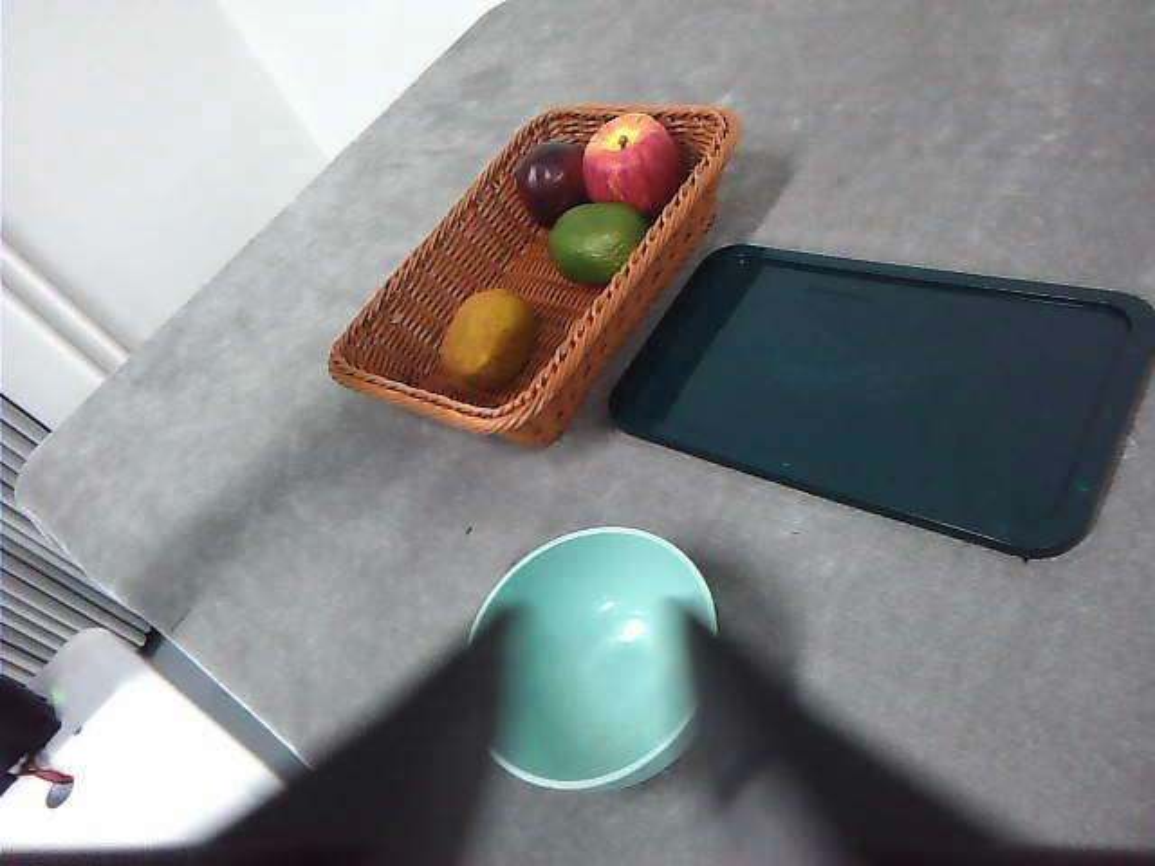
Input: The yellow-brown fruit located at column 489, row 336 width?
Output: For the yellow-brown fruit located at column 489, row 336, the width is 5.6 centimetres.
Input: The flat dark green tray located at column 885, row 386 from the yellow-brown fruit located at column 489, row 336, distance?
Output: The actual distance between the flat dark green tray located at column 885, row 386 and the yellow-brown fruit located at column 489, row 336 is close to 24.5 centimetres.
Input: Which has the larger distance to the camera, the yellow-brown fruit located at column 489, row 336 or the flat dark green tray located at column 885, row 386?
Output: Between the yellow-brown fruit located at column 489, row 336 and the flat dark green tray located at column 885, row 386, the greater distance from the camera belongs to the yellow-brown fruit.
